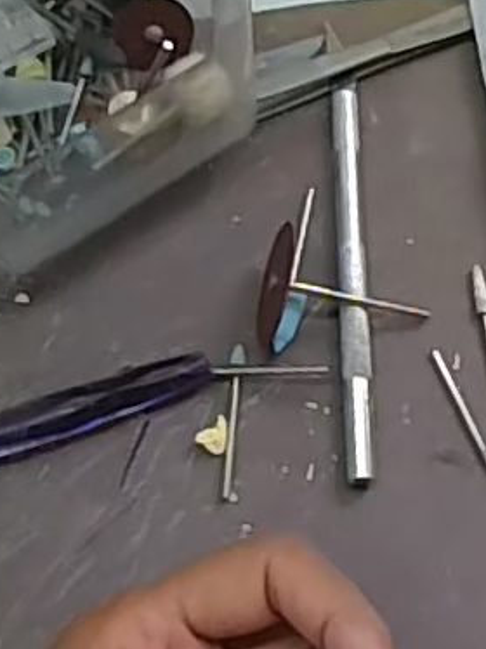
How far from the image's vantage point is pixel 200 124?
29.1cm

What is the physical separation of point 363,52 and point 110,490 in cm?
14.8

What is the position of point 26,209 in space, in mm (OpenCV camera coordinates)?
(-58, -31, 284)

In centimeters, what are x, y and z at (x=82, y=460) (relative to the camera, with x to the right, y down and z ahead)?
(-4.3, 3.7, 28.6)

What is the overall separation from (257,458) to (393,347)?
0.049m

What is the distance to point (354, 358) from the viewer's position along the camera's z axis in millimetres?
283

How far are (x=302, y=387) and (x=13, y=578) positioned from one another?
92 mm

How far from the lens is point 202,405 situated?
288 millimetres

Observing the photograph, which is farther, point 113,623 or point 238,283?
point 238,283

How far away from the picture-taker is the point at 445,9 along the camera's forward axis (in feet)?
1.037

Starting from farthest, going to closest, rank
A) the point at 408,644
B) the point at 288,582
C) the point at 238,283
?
the point at 238,283 → the point at 408,644 → the point at 288,582

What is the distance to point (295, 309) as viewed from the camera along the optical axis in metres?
0.285

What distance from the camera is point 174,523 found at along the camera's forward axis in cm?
28.1

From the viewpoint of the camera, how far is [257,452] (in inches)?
11.19

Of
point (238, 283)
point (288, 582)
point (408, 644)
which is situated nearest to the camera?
point (288, 582)

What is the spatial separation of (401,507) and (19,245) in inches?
4.91

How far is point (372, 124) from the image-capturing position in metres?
0.307

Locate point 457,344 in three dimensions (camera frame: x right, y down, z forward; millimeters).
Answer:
(61, 6, 286)

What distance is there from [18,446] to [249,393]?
64 mm

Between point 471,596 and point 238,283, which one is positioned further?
point 238,283

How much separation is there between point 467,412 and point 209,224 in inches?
3.65

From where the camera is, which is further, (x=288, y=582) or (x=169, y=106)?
(x=169, y=106)

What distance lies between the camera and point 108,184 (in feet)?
0.943
